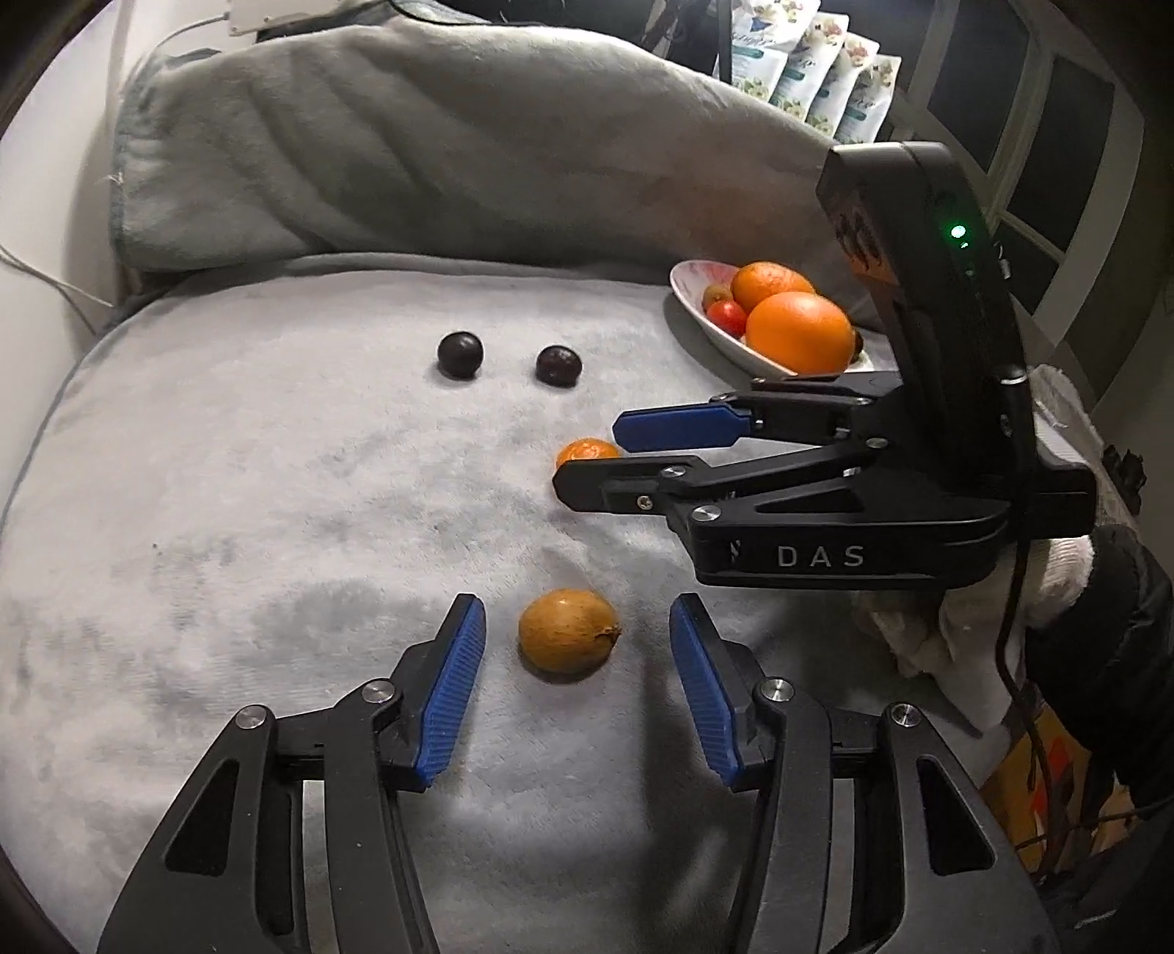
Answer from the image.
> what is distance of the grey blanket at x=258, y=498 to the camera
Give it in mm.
Around 147 mm.
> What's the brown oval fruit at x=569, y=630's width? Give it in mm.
30 mm
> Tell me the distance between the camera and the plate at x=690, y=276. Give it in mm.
Roughly 322 mm from the viewpoint.
